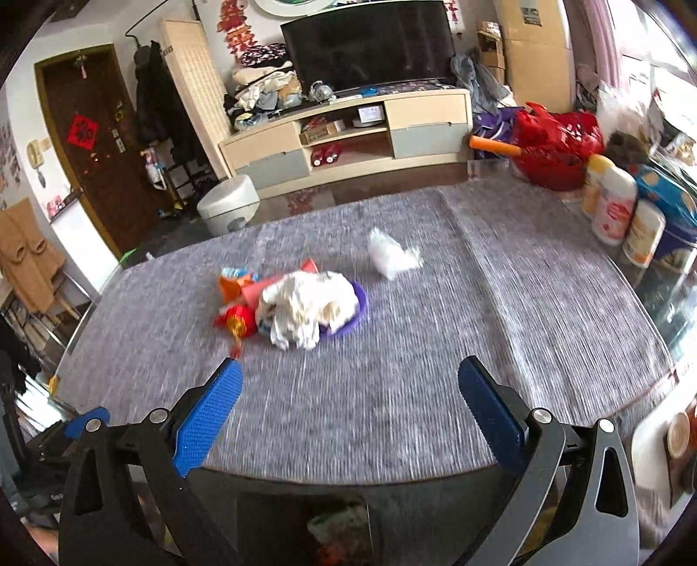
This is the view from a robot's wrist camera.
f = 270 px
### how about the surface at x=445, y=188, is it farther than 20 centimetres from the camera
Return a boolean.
true

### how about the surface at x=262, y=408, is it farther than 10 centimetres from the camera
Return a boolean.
true

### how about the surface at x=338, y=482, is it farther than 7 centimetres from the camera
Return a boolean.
true

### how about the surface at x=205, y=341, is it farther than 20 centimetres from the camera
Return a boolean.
true

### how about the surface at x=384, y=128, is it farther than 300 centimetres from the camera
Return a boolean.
false

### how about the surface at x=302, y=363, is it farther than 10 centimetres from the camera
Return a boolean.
true

